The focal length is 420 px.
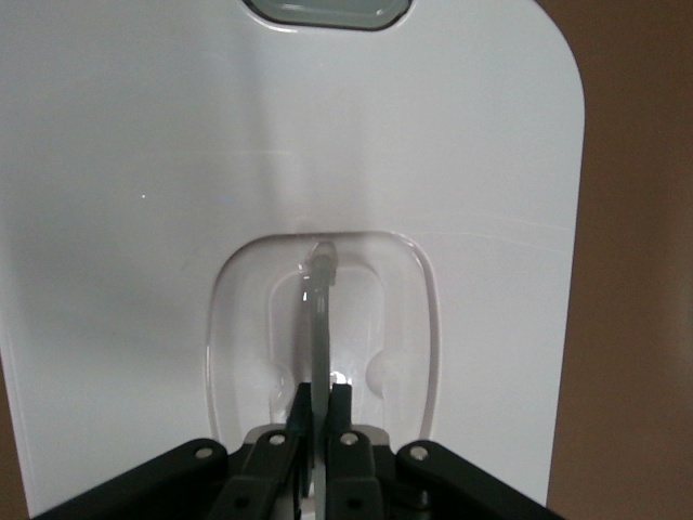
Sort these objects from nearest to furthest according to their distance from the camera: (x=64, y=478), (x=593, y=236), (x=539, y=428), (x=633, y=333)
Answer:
(x=64, y=478), (x=539, y=428), (x=593, y=236), (x=633, y=333)

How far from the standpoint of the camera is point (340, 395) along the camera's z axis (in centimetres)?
15.0

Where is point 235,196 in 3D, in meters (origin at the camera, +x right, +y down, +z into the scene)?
(-0.044, -0.026, 0.161)

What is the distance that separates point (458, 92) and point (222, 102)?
0.094 metres

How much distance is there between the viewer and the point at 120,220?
0.508 ft

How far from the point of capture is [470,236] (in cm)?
18.4

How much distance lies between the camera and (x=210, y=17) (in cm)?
14.8

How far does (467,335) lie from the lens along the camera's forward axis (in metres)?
0.192

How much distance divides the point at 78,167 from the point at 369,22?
0.119 metres

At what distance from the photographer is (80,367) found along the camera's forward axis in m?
0.162

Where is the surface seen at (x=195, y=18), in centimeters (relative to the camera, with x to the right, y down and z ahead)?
(-5.5, -8.7, 14.8)

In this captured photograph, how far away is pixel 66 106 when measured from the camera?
14.5cm

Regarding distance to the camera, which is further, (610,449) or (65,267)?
(610,449)

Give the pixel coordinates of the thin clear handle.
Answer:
(318, 314)

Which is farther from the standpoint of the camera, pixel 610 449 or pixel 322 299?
pixel 610 449

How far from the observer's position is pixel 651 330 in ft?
1.335

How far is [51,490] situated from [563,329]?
0.774ft

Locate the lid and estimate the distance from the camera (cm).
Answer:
(355,314), 17.6 cm

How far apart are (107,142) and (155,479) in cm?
11.5
